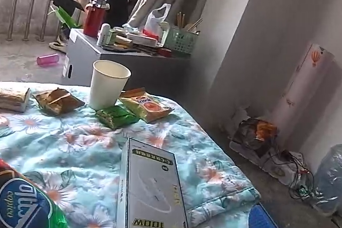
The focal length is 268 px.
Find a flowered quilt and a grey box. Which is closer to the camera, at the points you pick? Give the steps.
Flowered quilt: at (79, 154), depth ~ 39.2 cm
Grey box: at (153, 206), depth ~ 32.4 cm
Comparison: 32.4 < 39.2
Closer to the camera: grey box
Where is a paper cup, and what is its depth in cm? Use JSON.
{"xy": [107, 84], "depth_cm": 47.6}
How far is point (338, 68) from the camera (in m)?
1.37
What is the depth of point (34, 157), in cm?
35.1
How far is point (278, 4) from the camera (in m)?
1.36
